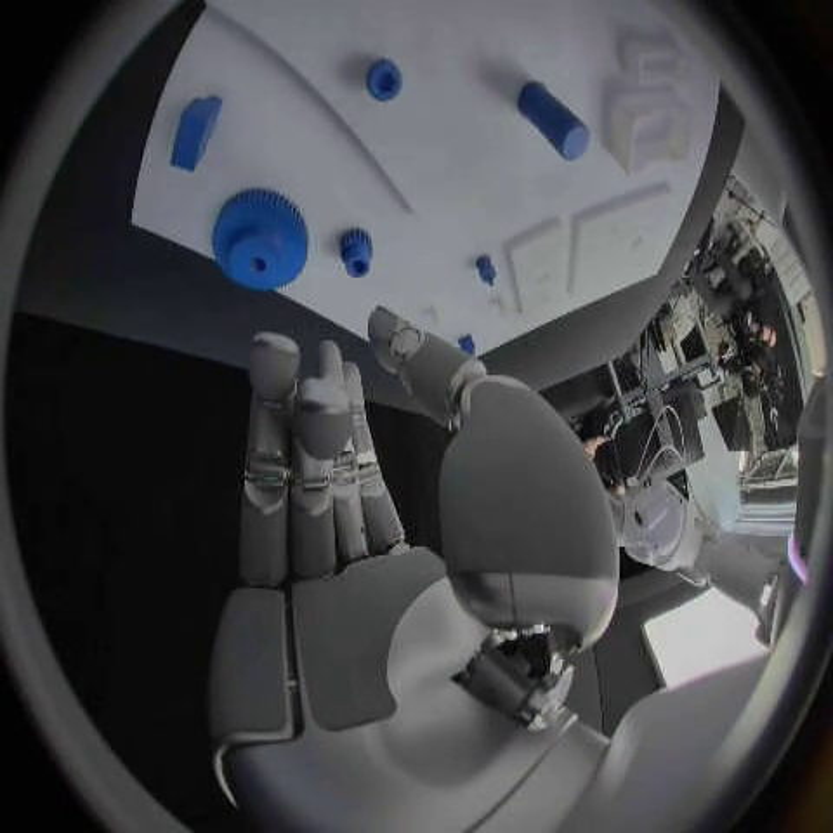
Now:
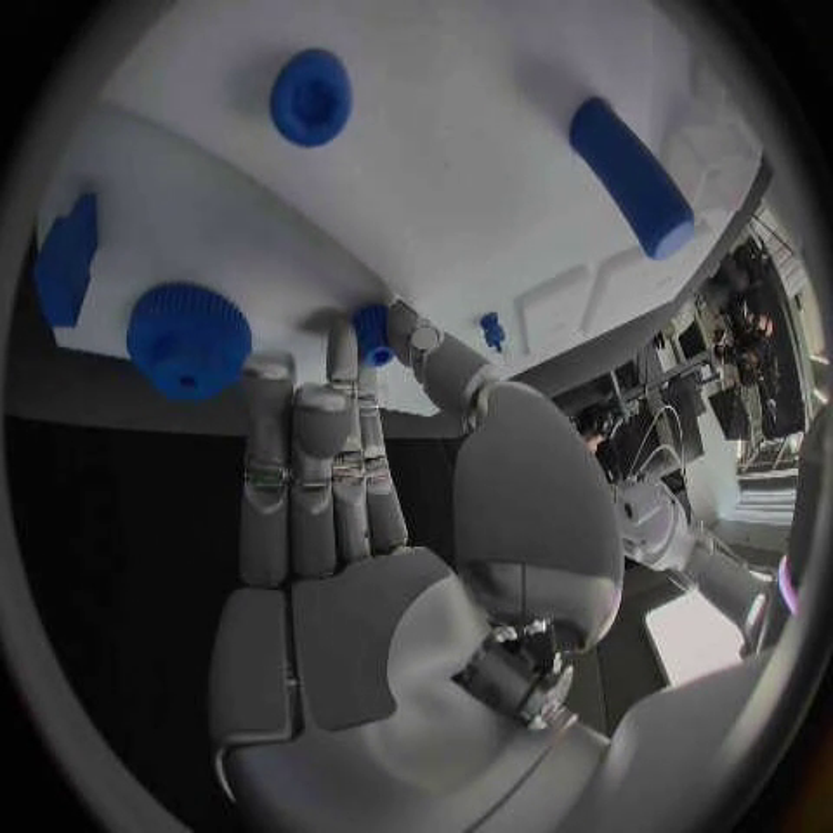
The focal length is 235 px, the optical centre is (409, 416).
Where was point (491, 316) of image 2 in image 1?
[485, 258]
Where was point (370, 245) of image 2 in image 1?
[398, 184]
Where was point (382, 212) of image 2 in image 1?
[407, 162]
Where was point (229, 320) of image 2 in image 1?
[297, 227]
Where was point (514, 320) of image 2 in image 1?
[504, 265]
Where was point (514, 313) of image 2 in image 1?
[503, 257]
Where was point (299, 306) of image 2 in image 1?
[343, 227]
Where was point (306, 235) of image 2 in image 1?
[358, 171]
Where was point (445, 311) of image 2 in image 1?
[448, 249]
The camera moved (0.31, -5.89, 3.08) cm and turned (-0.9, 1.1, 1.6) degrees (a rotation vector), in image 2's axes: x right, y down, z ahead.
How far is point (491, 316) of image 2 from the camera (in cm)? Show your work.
In image 1: (485, 258)
Lens distortion: too large to triangulate
Depth ≈ 14.5 cm
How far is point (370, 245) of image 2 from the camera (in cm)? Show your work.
In image 1: (398, 184)
Lens distortion: too large to triangulate
Depth ≈ 8.1 cm
